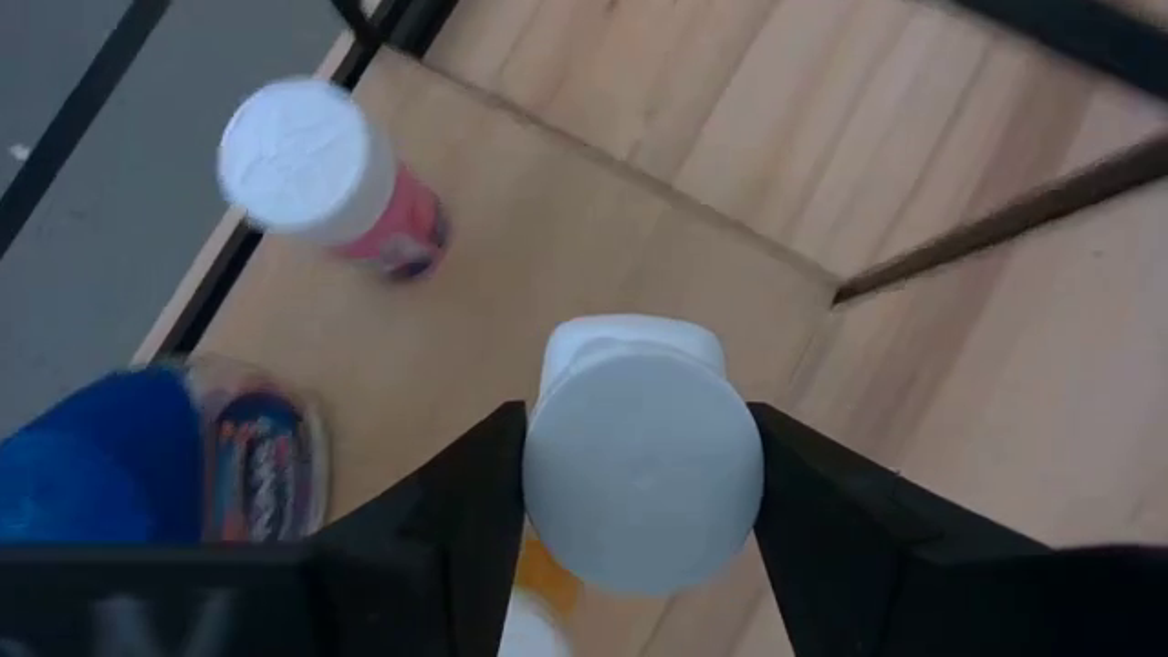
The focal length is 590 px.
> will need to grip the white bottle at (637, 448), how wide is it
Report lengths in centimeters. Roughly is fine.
4cm
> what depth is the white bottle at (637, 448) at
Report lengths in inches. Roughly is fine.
4in
